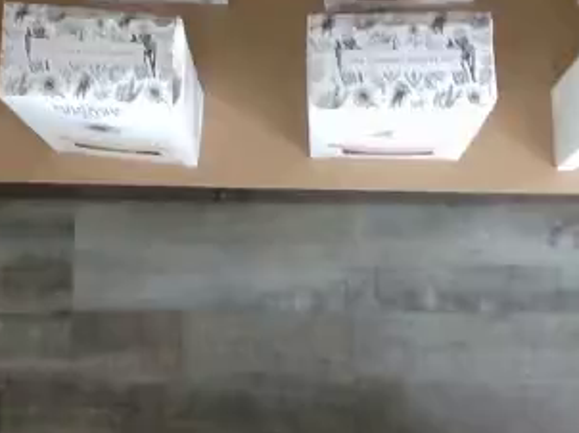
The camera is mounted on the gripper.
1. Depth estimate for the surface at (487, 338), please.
It's about 100.0 cm away.
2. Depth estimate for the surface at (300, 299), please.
It's about 101.0 cm away.
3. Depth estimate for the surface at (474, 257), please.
It's about 101.2 cm away.
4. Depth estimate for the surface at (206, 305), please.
It's about 101.2 cm away.
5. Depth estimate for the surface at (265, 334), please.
It's about 100.6 cm away.
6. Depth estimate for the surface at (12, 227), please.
It's about 102.8 cm away.
